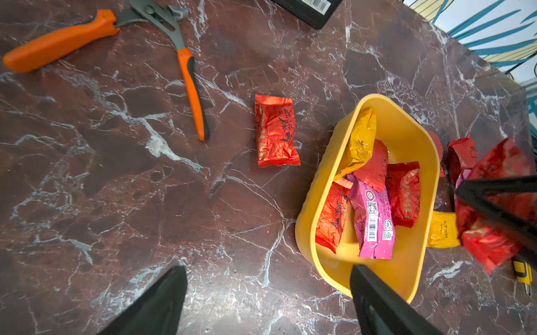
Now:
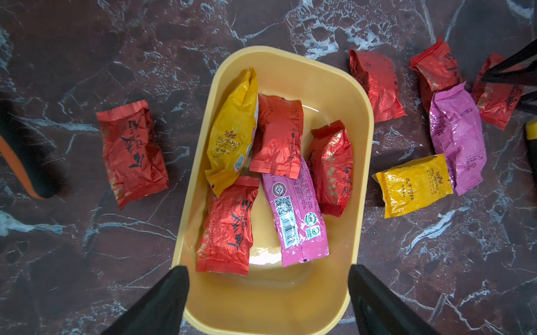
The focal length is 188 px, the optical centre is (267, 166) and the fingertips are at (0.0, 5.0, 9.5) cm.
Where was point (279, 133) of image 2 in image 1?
[375, 156]
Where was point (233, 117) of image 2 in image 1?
[364, 133]
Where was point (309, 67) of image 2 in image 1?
[406, 122]
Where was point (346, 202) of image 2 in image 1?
[415, 220]
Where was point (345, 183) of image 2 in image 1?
[416, 205]
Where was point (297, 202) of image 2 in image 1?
[380, 209]
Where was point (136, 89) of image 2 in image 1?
[278, 89]
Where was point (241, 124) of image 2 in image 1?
[368, 139]
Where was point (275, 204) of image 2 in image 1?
[367, 205]
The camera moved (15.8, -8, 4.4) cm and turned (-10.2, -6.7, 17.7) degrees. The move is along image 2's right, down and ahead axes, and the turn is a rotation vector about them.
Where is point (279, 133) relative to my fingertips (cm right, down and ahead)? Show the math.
Same point in image 1: (375, 156)
Lens distortion: small
With the camera's turn undone = (375, 156) rotated by (10.2, 6.7, -17.7) degrees = (397, 79)
Disparity in x = 397 - 279 = 118 px
Pixels from centre = 397 - 267 = 130 px
Depth = (focal length · move right - pixels from centre · move ahead) / disparity = (188 · 15.8 - 130 · 4.4) / 118 = (2970.4 - 572) / 118 = 2398.4 / 118 = 20.3 cm
Right of the camera ≈ 1.3 cm
Down from the camera ≈ -3.3 cm
Offset = (right, down, depth) - fingertips = (1.3, -3.3, 20.3) - (0.0, 5.0, 9.5) = (1.3, -8.3, 10.8) cm
Between the fingers? no
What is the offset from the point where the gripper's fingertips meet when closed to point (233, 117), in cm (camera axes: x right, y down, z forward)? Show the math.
Same point in image 1: (364, 133)
Lens distortion: small
With the camera's turn undone = (364, 133) rotated by (10.2, 6.7, -17.7) degrees = (379, 57)
Disparity in x = 379 - 233 = 146 px
Pixels from centre = 379 - 267 = 112 px
Depth = (focal length · move right - pixels from centre · move ahead) / disparity = (188 · 15.8 - 112 · 4.4) / 146 = (2970.4 - 492.8) / 146 = 2477.6 / 146 = 17.0 cm
Right of the camera ≈ -3.1 cm
Down from the camera ≈ -4.2 cm
Offset = (right, down, depth) - fingertips = (-3.1, -4.2, 17.0) - (0.0, 5.0, 9.5) = (-3.1, -9.2, 7.5) cm
Between the fingers? no
